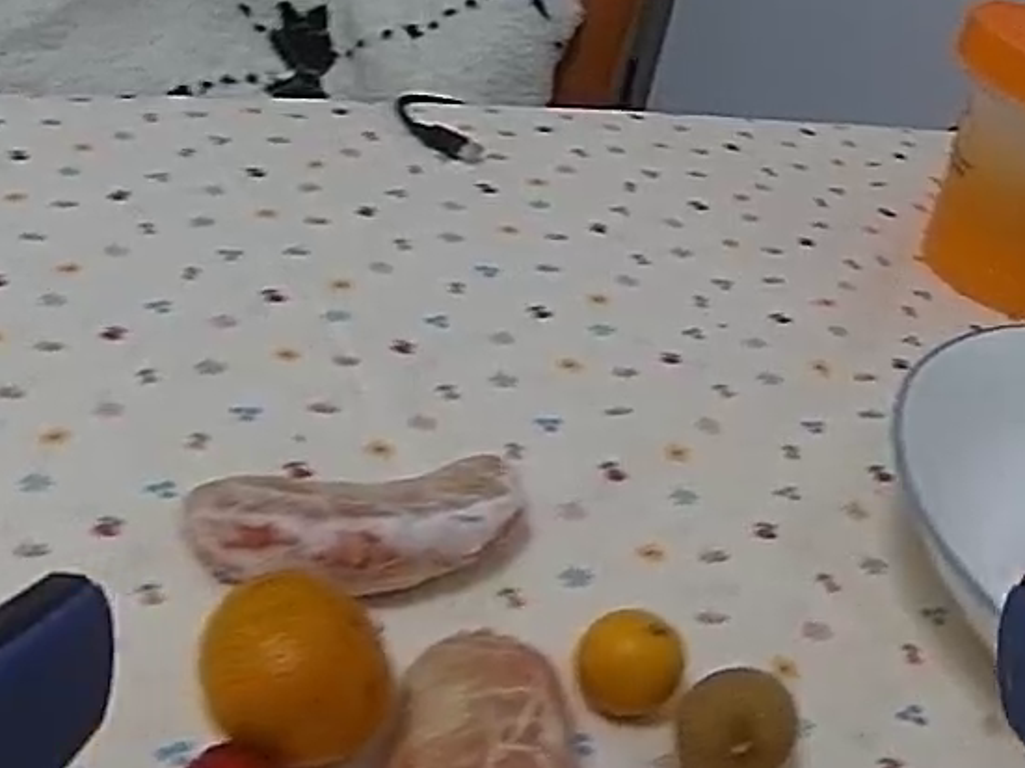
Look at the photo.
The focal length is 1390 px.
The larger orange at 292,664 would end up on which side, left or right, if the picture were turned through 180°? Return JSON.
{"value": "right"}

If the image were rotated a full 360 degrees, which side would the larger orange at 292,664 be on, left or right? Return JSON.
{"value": "left"}

